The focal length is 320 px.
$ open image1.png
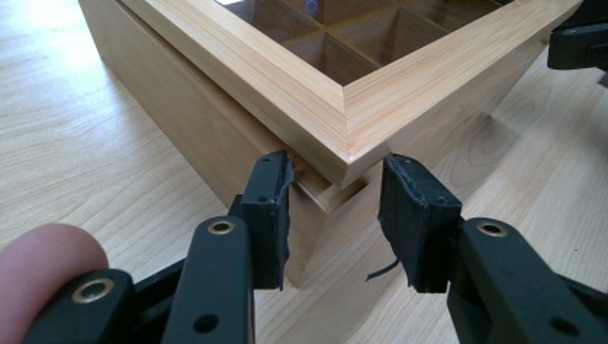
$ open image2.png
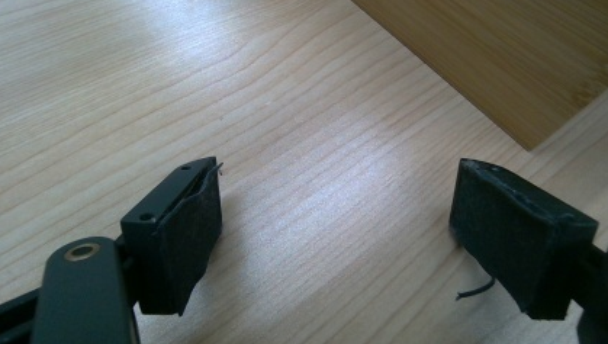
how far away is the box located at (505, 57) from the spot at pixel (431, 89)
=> distance from the spot at pixel (431, 89) to the box located at (505, 57) is roughly 2.9 centimetres
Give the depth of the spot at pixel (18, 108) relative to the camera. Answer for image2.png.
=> The camera is separated from the spot at pixel (18, 108) by 12.4 centimetres.
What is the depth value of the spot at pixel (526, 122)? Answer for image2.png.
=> The range from the camera to the spot at pixel (526, 122) is 11.0 centimetres.
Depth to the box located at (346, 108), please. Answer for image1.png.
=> The distance from the camera to the box located at (346, 108) is 9.2 centimetres.
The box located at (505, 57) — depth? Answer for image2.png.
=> The box located at (505, 57) is at a depth of 10.4 centimetres.
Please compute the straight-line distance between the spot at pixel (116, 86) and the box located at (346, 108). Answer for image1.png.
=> The spot at pixel (116, 86) and the box located at (346, 108) are 20.2 centimetres apart.
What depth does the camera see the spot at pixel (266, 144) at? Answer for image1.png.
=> The distance from the camera to the spot at pixel (266, 144) is 10.3 centimetres.
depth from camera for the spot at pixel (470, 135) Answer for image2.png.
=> The camera is separated from the spot at pixel (470, 135) by 11.8 centimetres.
